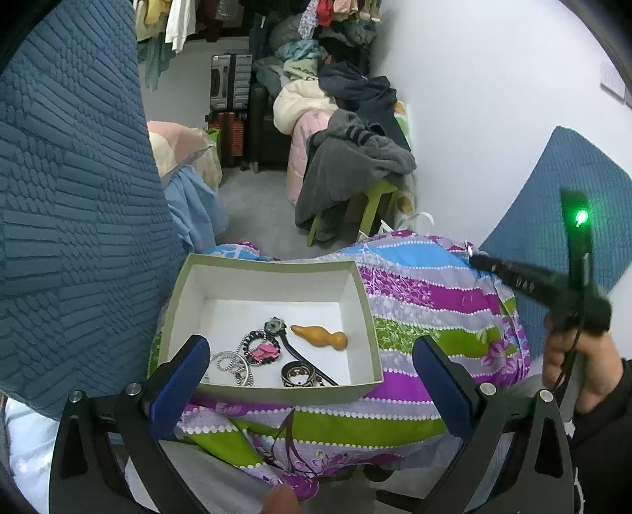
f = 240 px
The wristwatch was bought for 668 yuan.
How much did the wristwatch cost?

668 yuan

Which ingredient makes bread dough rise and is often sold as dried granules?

Yeast

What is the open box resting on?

The open box is resting on a colourful patterned cloth.

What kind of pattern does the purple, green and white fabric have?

Stripes with floral designs

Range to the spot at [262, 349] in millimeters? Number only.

340

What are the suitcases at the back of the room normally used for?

Carrying belongings when travelling

